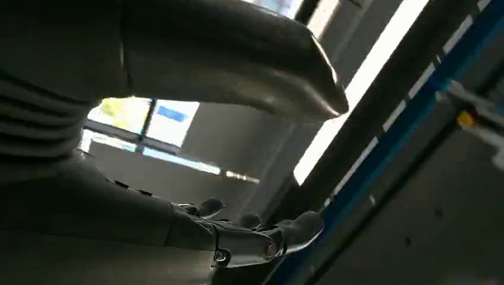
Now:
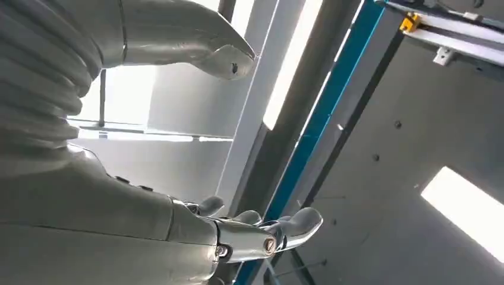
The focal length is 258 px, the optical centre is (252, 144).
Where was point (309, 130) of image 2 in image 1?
[341, 192]
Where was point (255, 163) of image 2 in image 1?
[276, 211]
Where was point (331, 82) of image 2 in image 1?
[372, 152]
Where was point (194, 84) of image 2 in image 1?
[234, 120]
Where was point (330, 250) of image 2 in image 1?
out of view
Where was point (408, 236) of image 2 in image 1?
out of view
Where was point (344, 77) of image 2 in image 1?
[387, 149]
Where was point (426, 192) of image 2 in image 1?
out of view
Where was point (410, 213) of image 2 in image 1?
out of view
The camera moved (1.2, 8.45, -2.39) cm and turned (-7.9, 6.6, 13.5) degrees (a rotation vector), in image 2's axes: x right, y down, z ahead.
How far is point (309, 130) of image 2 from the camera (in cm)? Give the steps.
Match in image 1: (341, 192)
Lens distortion: small
Without the rotation = (341, 192) rotated by (7.9, -6.6, -13.5) degrees = (313, 138)
Parallax in y = 138 - 130 = 8 px, too small to triangulate
Estimated depth ≈ 203.4 cm
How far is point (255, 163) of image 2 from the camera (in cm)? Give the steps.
Match in image 1: (276, 211)
Lens distortion: small
Without the rotation = (276, 211) rotated by (7.9, -6.6, -13.5) degrees = (257, 170)
Parallax in y = 170 - 163 = 7 px, too small to triangulate
Estimated depth ≈ 273.0 cm
